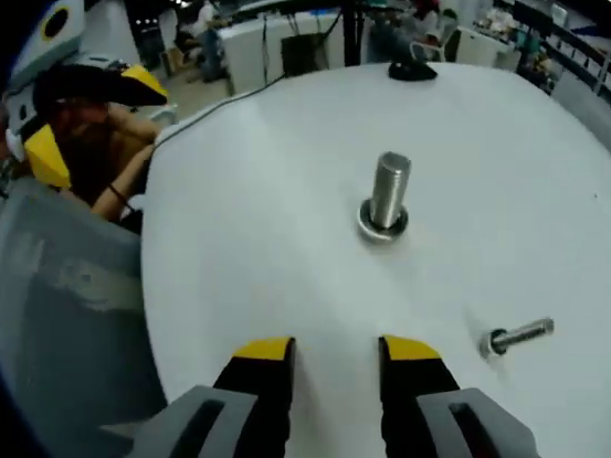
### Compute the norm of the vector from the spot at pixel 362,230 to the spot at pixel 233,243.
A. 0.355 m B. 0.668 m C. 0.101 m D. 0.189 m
C

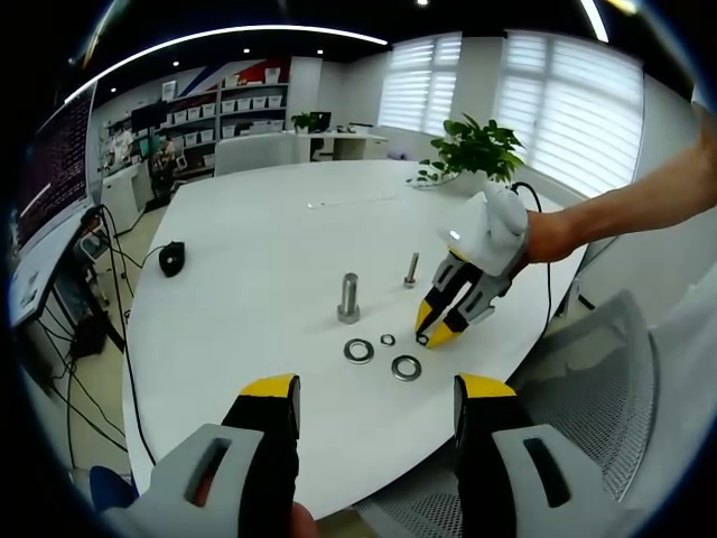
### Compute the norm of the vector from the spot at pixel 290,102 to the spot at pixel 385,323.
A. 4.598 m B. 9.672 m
A

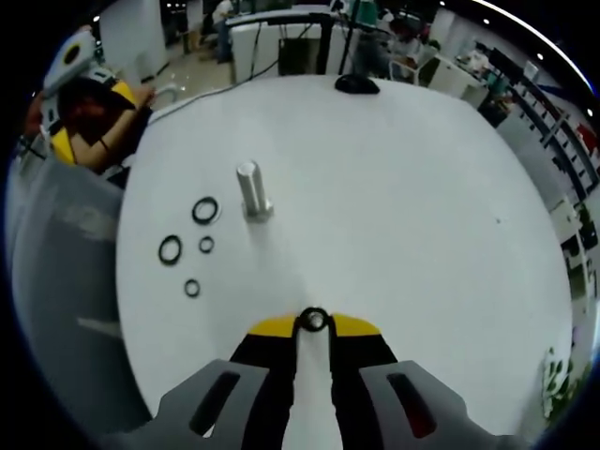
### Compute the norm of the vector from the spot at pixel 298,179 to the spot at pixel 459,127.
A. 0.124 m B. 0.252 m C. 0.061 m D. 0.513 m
D

